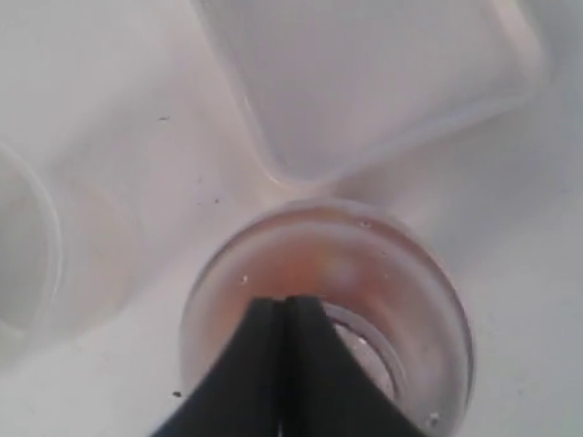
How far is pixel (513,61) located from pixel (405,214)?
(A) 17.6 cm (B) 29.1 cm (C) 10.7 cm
C
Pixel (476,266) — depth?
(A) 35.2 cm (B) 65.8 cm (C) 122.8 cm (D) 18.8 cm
A
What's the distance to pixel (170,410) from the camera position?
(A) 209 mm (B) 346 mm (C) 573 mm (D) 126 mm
B
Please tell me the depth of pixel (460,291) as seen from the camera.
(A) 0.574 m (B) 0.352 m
B
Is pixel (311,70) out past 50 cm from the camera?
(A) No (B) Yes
A
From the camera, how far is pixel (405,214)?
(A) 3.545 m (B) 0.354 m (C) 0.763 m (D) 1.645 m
B
